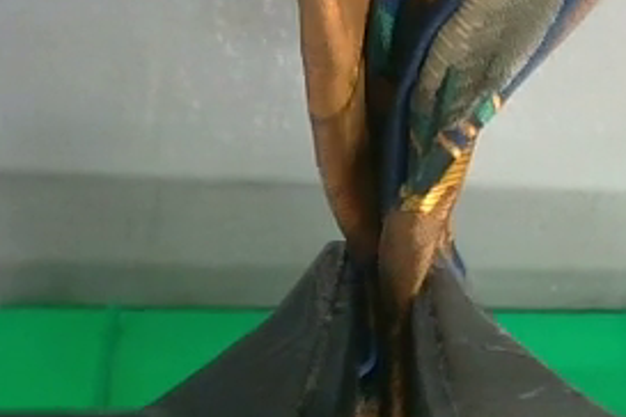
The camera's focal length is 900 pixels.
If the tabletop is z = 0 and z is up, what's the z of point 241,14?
Approximately 0 mm.
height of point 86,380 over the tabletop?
Approximately 33 mm.
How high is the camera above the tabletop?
Approximately 180 mm.
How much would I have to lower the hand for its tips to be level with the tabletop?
Approximately 70 mm.
